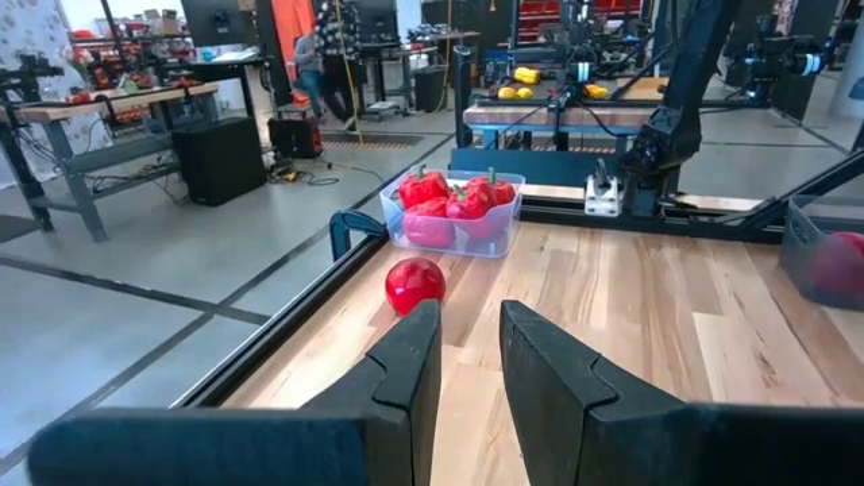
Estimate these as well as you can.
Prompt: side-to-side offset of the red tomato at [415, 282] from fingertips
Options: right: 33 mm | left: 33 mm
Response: left: 33 mm

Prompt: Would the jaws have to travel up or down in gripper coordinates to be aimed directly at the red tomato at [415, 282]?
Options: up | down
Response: down

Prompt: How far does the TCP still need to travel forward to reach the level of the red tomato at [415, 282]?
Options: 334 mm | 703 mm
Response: 334 mm

